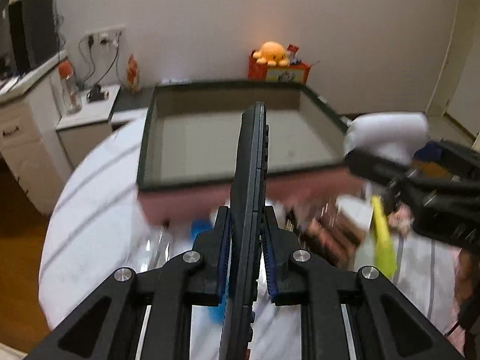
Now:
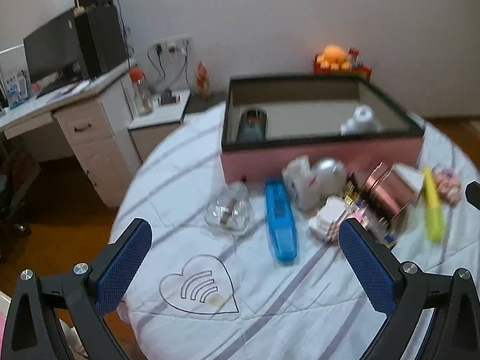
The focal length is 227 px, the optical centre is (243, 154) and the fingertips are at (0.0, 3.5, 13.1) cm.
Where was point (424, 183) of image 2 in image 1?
[373, 216]
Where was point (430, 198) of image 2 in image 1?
[380, 230]
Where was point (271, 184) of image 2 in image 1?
[198, 227]
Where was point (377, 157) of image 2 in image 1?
[318, 189]
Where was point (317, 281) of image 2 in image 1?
[259, 340]
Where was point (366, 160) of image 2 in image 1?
[306, 193]
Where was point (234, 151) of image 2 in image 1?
[152, 192]
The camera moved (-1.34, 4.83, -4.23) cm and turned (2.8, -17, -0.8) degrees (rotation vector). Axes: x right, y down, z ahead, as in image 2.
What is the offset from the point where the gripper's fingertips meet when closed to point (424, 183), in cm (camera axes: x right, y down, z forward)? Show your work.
Match in image 1: (373, 216)
Lens distortion: too large to triangulate
Depth by eye ≈ 21.0 cm
Right of the camera ≈ 22.2 cm
Down from the camera ≈ 3.5 cm
From the fingertips = (right, down, depth) − fingertips = (22.2, 3.5, 21.0) − (0.0, 3.5, 13.1) = (22.2, 0.0, 7.9) cm
Between the fingers? no
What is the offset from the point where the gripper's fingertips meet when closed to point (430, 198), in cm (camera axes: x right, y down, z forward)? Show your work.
Match in image 1: (380, 230)
Lens distortion: too large to triangulate
Depth by eye ≈ 18.7 cm
Right of the camera ≈ 21.2 cm
Down from the camera ≈ 4.9 cm
From the fingertips = (right, down, depth) − fingertips = (21.2, 4.9, 18.7) − (0.0, 3.5, 13.1) = (21.2, 1.4, 5.6) cm
Between the fingers? no
